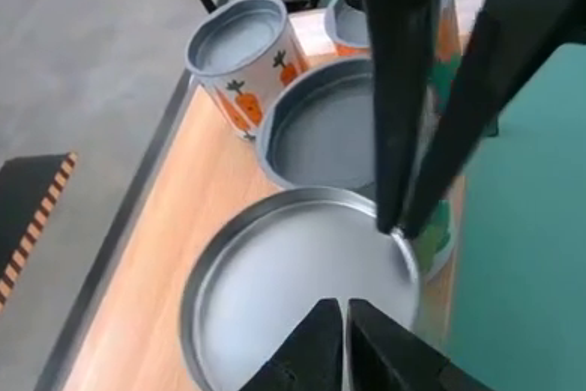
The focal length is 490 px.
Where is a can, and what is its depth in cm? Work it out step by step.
Location: (245, 59)
Edges: (210, 94), (293, 31)
Span in pixels = √((293 - 210)² + (94 - 31)²) = 104 px
True span ≈ 5.7 cm
Distance from the camera = focal length × true span / span in pixels = 490 × 5.7 / 104 = 26.9 cm
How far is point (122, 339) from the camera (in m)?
0.266
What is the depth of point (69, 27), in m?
2.784
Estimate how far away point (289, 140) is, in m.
0.184
